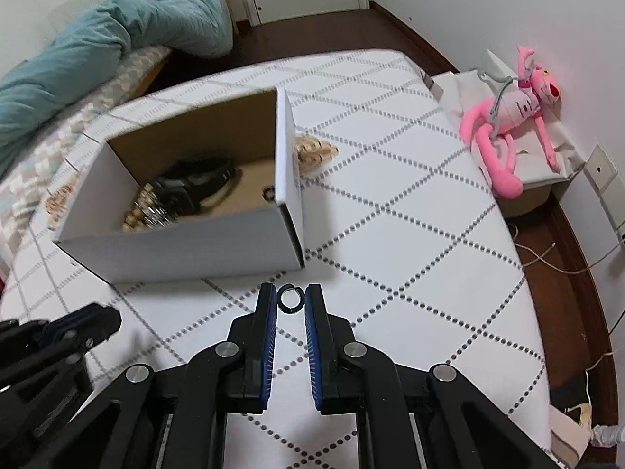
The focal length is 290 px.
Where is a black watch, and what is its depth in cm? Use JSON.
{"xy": [190, 181], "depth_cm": 22.6}
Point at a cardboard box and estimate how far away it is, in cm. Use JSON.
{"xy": [248, 235], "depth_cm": 16.2}
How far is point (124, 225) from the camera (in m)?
0.24
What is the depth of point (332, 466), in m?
0.12
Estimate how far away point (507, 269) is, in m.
0.16
